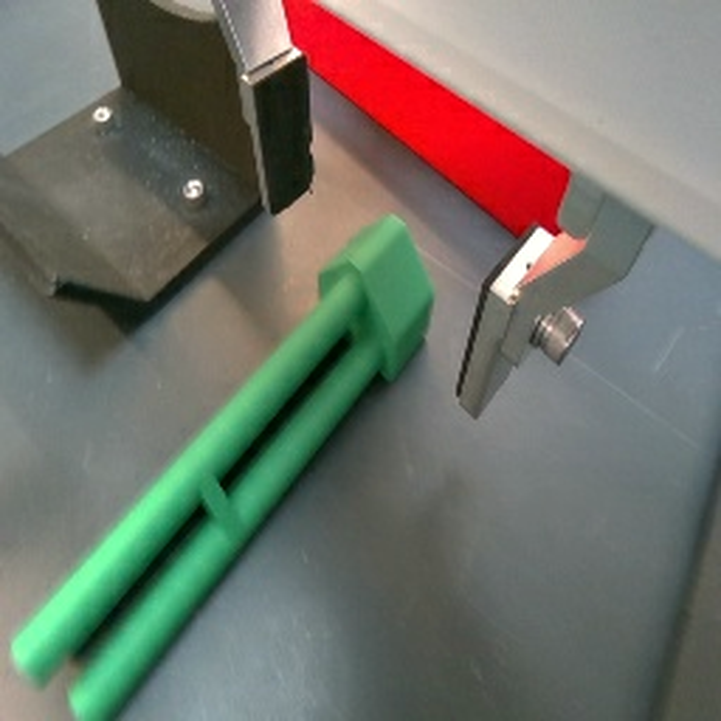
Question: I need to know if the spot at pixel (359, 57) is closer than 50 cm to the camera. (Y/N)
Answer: Y

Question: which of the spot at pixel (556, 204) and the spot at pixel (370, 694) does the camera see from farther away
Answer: the spot at pixel (556, 204)

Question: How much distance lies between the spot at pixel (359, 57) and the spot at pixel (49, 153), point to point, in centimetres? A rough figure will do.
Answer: 17 cm

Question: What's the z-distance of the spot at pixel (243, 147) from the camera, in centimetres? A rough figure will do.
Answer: 21 cm

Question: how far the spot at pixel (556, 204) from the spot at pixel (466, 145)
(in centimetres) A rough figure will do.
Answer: 5 cm

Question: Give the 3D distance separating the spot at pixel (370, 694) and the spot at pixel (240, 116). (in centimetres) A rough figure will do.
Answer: 18 cm

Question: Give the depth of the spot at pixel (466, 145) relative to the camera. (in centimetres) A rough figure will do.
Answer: 22 cm

